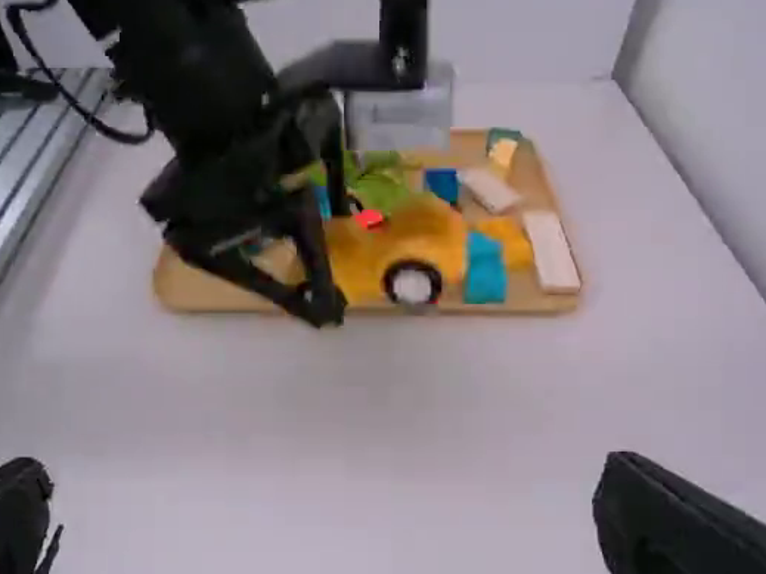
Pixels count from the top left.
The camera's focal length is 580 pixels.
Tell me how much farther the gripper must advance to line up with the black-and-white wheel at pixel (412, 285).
0.366 m.
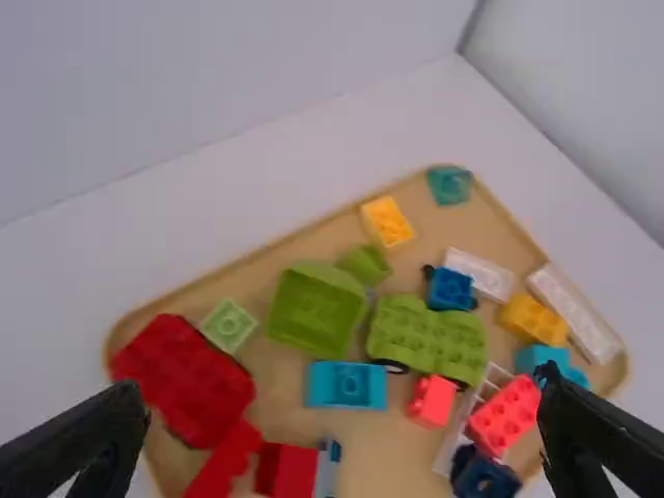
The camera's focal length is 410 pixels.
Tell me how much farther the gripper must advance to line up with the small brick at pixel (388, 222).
0.273 m.
